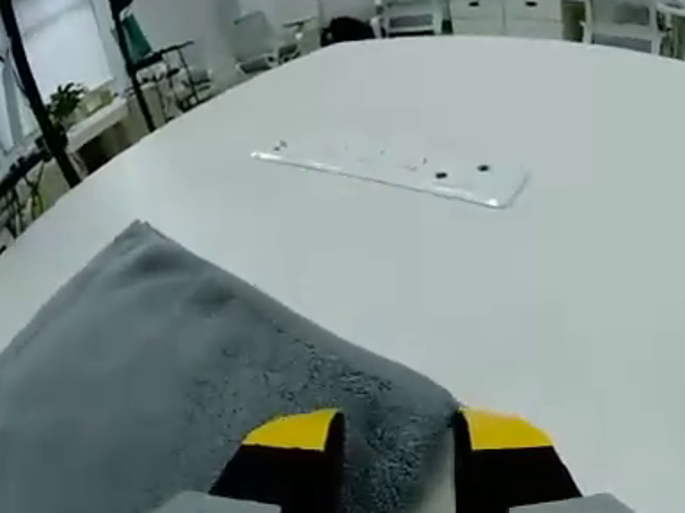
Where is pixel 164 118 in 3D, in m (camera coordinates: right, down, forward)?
(-1.117, -0.831, 2.024)

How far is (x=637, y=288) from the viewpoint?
5.83 inches

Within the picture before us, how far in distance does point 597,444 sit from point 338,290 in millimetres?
152

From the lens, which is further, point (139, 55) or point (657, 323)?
point (139, 55)

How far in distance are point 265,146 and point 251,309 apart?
26.2 cm

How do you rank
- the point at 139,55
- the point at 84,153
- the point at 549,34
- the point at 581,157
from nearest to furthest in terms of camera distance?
1. the point at 581,157
2. the point at 139,55
3. the point at 549,34
4. the point at 84,153

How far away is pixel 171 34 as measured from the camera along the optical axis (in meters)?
3.757

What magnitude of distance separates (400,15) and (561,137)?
2547 mm

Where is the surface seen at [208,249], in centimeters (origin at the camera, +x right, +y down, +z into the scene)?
(-10.5, -0.5, 28.1)

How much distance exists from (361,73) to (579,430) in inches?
24.08

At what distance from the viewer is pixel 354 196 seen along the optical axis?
0.923 feet

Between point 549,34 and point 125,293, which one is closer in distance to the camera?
point 125,293

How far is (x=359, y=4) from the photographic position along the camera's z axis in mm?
2254

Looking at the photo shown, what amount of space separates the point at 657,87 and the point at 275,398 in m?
0.553

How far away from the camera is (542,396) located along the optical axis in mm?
130

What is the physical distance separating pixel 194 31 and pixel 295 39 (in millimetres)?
1918

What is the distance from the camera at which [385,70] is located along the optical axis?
0.576 metres

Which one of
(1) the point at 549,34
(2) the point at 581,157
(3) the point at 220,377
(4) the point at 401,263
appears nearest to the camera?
(3) the point at 220,377

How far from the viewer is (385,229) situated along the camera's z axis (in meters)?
0.240

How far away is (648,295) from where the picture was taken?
0.143 metres

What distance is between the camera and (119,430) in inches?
6.55

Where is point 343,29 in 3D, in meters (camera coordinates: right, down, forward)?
(-0.031, -1.489, 2.160)

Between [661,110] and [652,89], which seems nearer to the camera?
[661,110]
